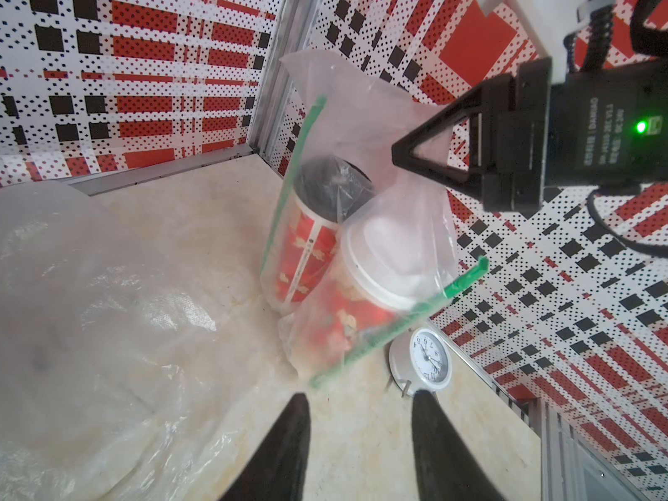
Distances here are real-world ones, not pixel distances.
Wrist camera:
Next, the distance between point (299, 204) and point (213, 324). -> 7.1 inches
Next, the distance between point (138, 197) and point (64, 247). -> 3.9 inches
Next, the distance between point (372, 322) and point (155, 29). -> 16.0 inches
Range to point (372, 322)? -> 9.1 inches
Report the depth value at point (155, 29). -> 13.9 inches
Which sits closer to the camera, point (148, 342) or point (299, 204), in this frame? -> point (299, 204)
